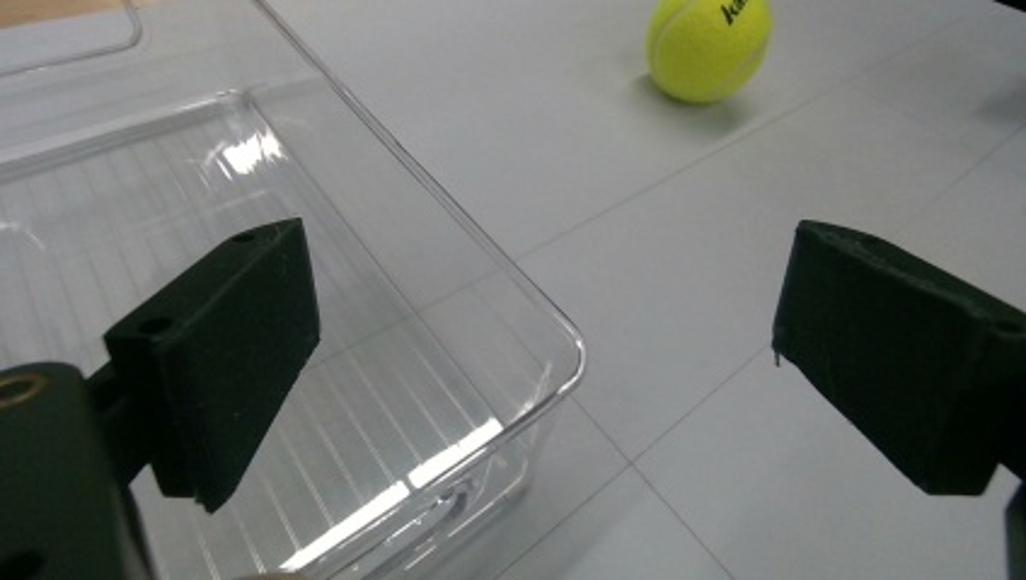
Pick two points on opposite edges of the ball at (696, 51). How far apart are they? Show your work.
Actual size: about 6.1 cm
Endpoints: (647, 51), (765, 51)
Size in pixels = 765 - 647 = 118 px
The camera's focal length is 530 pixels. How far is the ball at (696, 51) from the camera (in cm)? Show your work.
Depth = focal length * actual size / size in pixels = 530 * 6.1 / 118 = 27.4 cm
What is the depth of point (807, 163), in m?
0.289
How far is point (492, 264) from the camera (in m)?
0.124
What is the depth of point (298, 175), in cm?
24.4
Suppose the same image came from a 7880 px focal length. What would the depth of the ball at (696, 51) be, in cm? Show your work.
Depth = focal length * actual size / size in pixels = 7880 * 6.1 / 118 = 407.4 cm
